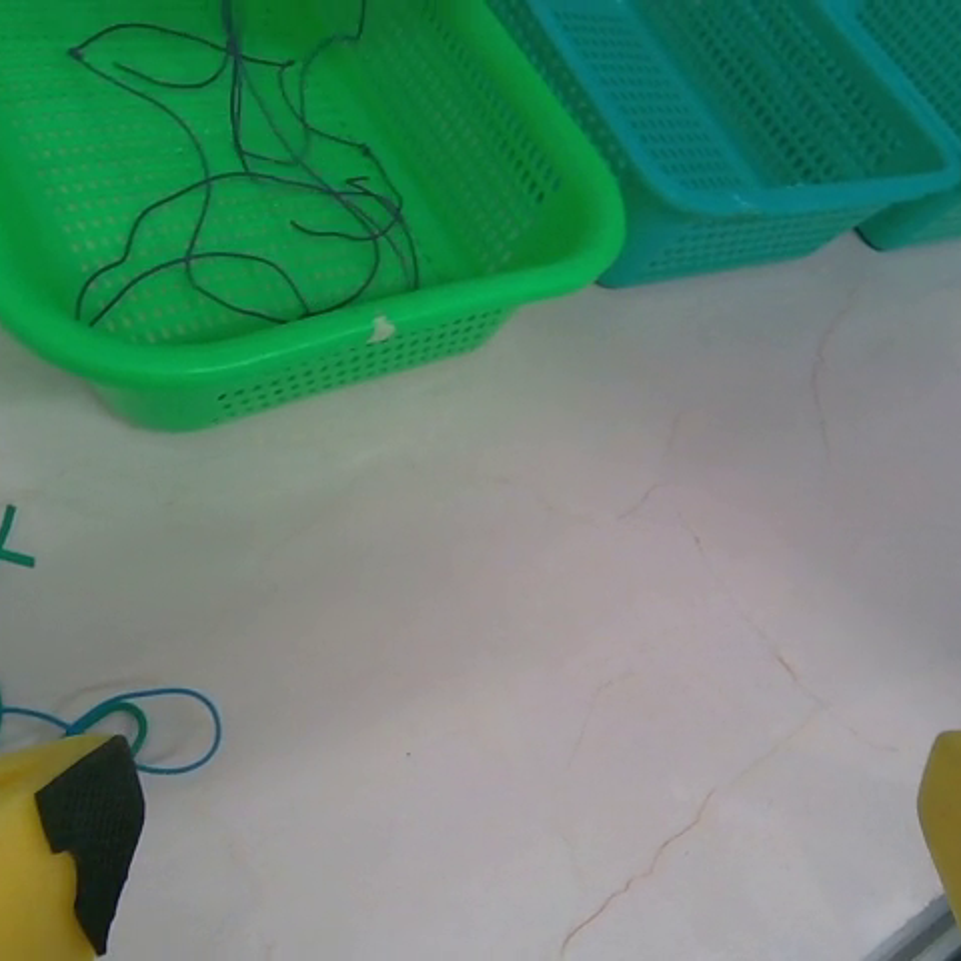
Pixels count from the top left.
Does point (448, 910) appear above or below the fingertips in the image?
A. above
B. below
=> B
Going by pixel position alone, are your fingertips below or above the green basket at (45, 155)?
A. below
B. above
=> A
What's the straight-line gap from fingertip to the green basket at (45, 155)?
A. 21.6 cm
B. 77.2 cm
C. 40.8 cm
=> C
